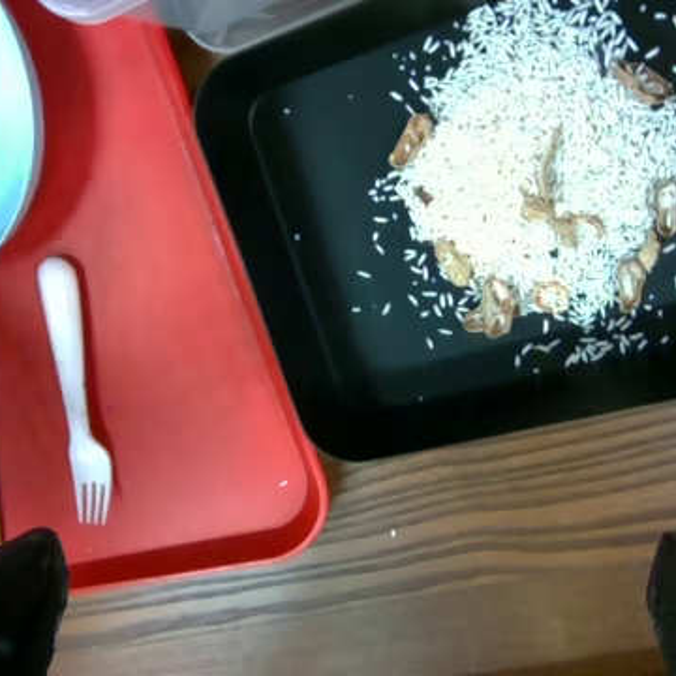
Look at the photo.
### lateral offset of the fork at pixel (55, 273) from the gripper fingers? Answer in inches. Round it. Just the number. Use signs: + is right.
-6

### Could you work out how far sideways the hand needs to shift to line up with the shallow black rectangular tray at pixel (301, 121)? Answer in inches. Round it. Just the number. Count right as positive.
-1

### How far in front of the tool tip does the fork sit along the approach axis, ignoring sideways offset? Answer in inches. Round it. Just the number.
9

